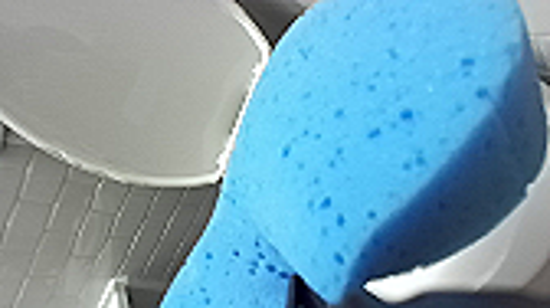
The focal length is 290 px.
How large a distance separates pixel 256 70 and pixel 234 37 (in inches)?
2.84

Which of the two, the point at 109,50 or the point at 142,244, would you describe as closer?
the point at 109,50

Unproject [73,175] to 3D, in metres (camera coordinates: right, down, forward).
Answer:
(-0.495, 0.048, 0.727)

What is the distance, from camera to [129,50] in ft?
1.57

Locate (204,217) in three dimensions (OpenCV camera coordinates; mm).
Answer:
(-222, 218, 1014)

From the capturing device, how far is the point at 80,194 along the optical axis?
2.489 ft

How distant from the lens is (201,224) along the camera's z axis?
1.02m

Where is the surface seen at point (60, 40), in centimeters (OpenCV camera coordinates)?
(-31.7, -17.8, 43.6)

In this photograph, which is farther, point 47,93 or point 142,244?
point 142,244

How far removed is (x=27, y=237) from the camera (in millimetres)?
736

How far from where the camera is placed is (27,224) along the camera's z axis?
721 millimetres

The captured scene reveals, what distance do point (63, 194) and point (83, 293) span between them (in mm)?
374

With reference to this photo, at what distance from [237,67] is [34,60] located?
0.32 metres

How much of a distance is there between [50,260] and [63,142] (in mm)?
548

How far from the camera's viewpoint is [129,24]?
469mm

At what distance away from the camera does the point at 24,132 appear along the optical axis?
419 millimetres

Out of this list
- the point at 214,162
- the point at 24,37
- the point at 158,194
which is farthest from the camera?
the point at 158,194

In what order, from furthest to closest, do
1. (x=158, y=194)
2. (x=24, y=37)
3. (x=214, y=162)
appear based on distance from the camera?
1. (x=158, y=194)
2. (x=214, y=162)
3. (x=24, y=37)

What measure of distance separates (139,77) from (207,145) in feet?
0.56

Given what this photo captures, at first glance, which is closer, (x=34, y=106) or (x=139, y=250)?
(x=34, y=106)

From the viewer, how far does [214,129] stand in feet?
1.82

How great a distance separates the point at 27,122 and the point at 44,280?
0.63m

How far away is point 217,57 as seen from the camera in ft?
1.74
